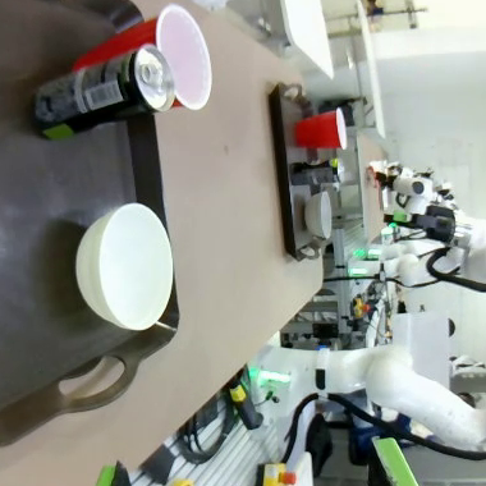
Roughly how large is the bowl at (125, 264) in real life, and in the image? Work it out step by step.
Real size ≈ 10.7 cm
Opposite edges: (124, 205), (124, 329)
Size in the image = 329 − 205 = 124 px
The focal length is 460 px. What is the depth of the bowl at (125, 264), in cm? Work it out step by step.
Depth = focal length × real size / size in the image = 460 × 10.7 / 124 = 39.7 cm
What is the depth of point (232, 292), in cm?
73.0
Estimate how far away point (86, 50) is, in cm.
42.2
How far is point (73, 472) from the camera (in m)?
0.414
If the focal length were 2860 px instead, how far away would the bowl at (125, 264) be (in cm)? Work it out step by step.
Depth = focal length × real size / size in the image = 2860 × 10.7 / 124 = 246.8 cm
